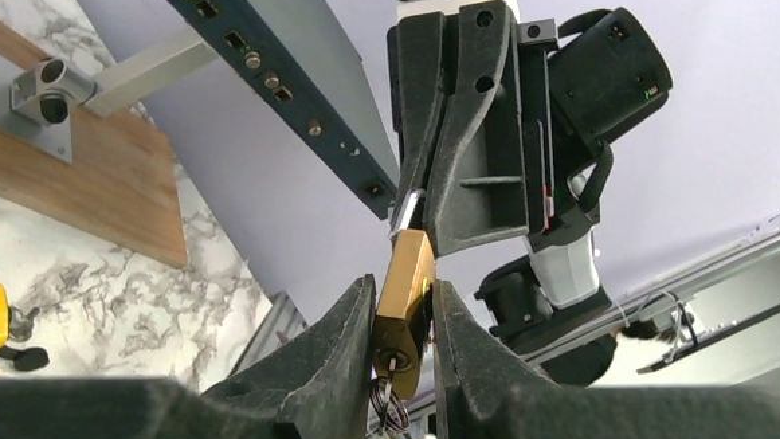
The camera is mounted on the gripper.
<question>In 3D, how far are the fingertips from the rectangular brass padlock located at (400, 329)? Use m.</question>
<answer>approximately 0.023 meters</answer>
